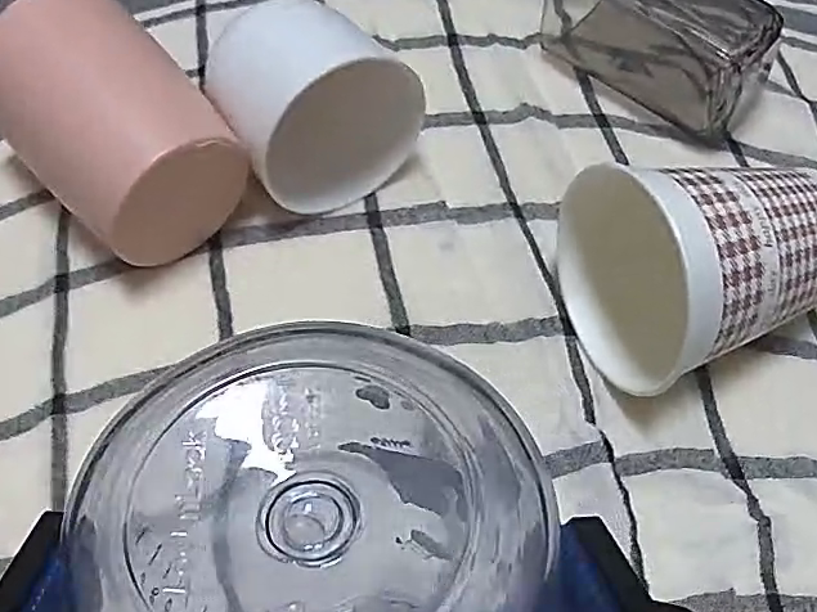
### Estimate the pink cup at [82, 93]'s real width, not how big it looks in the image. Use cm. Answer in JSON.
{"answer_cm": 6.4}

### Please, the length of the white cup at [326, 111]? Use cm. Answer in JSON.
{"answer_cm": 8.4}

### Give me the width of the white cup at [326, 111], please. Use cm. Answer in JSON.
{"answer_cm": 5.9}

### If I'm looking through this camera, how far away is the pink cup at [82, 93]? Use cm. Answer in JSON.
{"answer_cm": 26.0}

### What's the straight distance from the pink cup at [82, 93] over to the white cup at [326, 111]? Use cm. Answer in JSON.
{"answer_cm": 8.6}

### Tell me how far into the scene the white cup at [326, 111] sits, measured from the camera. Use cm. Answer in JSON.
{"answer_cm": 26.4}

